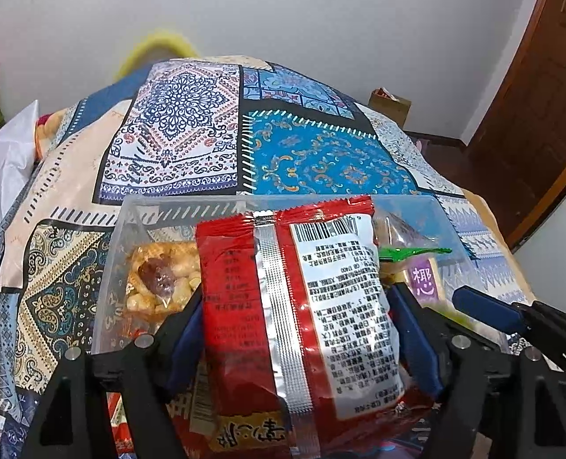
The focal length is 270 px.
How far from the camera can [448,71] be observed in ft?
4.121

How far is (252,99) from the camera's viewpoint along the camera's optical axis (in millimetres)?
367

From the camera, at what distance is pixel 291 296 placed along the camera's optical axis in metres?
0.093

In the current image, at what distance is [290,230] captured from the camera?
0.109 metres

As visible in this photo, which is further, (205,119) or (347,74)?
(347,74)

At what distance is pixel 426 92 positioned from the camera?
54.10 inches

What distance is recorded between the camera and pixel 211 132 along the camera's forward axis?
324 millimetres

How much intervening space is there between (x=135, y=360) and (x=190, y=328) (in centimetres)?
2.3

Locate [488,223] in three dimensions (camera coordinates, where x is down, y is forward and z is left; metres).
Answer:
(-0.005, 0.334, -0.315)

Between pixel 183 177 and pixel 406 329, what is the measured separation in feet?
0.870

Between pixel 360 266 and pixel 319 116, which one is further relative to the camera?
pixel 319 116

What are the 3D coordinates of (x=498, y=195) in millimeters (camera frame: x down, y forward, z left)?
(-225, 1494, -1537)

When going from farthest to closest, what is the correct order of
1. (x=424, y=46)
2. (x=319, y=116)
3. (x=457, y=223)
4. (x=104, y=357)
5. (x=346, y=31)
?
(x=424, y=46) → (x=346, y=31) → (x=319, y=116) → (x=457, y=223) → (x=104, y=357)

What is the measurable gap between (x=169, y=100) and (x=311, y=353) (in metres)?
0.371

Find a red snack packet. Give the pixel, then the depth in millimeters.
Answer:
(304, 328), 87 millimeters

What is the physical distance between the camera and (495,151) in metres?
1.459

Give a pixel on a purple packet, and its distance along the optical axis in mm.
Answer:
(423, 284), 183 mm

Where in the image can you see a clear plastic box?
(135,217)

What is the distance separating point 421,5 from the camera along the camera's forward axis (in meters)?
0.904
